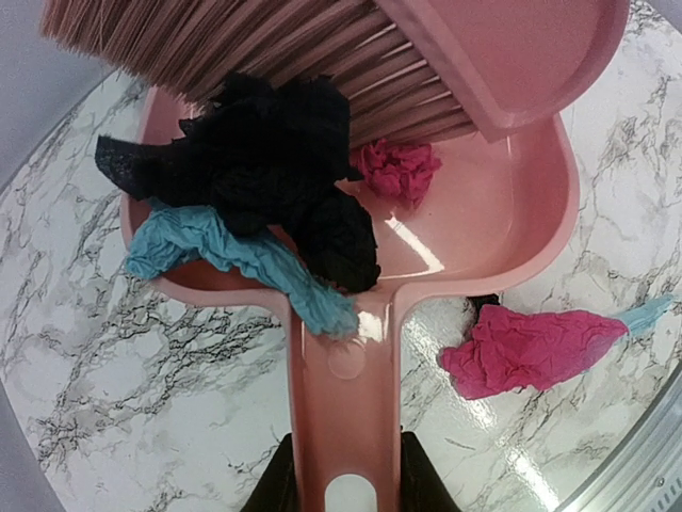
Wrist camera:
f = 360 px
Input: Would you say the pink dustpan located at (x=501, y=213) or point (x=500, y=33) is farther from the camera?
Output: The pink dustpan located at (x=501, y=213)
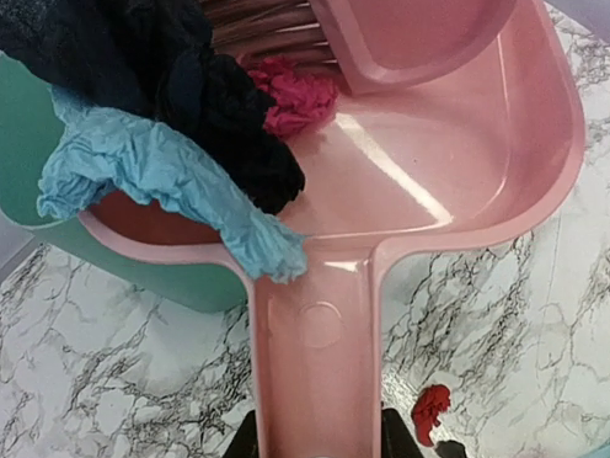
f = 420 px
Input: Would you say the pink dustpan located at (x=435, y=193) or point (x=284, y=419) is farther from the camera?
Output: The pink dustpan located at (x=435, y=193)
